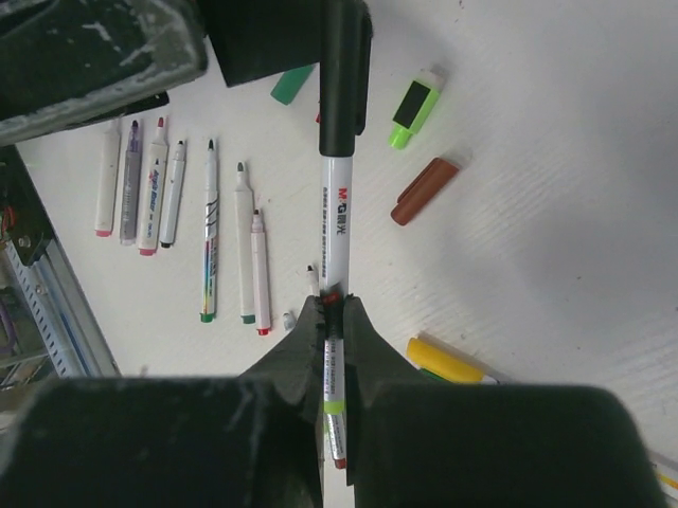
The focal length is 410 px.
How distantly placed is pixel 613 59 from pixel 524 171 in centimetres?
5.6

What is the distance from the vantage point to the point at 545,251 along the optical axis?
0.640ft

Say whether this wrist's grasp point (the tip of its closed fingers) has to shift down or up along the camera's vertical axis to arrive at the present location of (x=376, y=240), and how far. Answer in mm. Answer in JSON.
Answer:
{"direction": "up", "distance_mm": 27}

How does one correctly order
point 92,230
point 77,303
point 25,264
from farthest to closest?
point 25,264 > point 77,303 > point 92,230

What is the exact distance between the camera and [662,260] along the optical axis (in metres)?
0.17

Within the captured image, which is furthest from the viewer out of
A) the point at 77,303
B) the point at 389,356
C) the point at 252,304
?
the point at 77,303

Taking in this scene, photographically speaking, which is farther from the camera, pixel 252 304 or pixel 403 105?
pixel 252 304

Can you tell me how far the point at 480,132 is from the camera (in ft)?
0.67

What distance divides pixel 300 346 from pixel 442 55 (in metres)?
0.18

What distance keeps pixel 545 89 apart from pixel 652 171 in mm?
58

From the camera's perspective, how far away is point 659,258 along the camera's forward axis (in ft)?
0.57

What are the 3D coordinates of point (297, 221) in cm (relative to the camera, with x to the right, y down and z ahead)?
(-2.8, -2.3, 26.7)

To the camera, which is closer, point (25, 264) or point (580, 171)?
point (580, 171)

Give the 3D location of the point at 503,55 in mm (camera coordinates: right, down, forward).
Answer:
(77, -96, 194)

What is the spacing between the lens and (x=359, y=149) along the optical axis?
0.24 meters

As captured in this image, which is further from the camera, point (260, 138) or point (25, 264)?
point (25, 264)

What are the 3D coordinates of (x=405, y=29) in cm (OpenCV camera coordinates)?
(3.4, -12.1, 21.7)

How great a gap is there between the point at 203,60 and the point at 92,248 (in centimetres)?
37.8

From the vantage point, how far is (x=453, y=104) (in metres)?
0.21

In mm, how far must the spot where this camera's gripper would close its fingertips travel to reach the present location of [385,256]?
95

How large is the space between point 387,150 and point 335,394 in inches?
5.45

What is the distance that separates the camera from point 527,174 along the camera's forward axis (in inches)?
7.69

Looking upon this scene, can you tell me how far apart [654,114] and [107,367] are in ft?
1.55

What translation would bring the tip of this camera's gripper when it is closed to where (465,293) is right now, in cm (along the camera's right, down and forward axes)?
(6.7, 0.2, 6.8)

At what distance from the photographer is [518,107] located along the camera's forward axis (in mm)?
194

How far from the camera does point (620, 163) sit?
0.577 feet

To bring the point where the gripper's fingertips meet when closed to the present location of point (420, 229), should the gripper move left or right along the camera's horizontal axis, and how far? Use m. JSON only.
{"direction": "right", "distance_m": 0.045}
